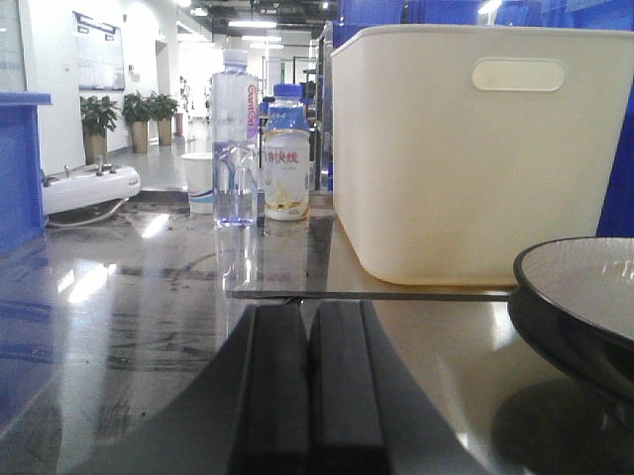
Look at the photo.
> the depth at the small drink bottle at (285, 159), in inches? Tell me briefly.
The range from the camera to the small drink bottle at (285, 159) is 25.4 inches.
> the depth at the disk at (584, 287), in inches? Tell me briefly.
The range from the camera to the disk at (584, 287) is 12.2 inches.
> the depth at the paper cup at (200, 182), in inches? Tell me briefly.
The range from the camera to the paper cup at (200, 182) is 27.0 inches.
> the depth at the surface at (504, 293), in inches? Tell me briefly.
The range from the camera to the surface at (504, 293) is 17.6 inches.
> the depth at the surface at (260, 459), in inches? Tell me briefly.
The range from the camera to the surface at (260, 459) is 2.7 inches.
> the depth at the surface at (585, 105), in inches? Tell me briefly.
The range from the camera to the surface at (585, 105) is 15.9 inches.
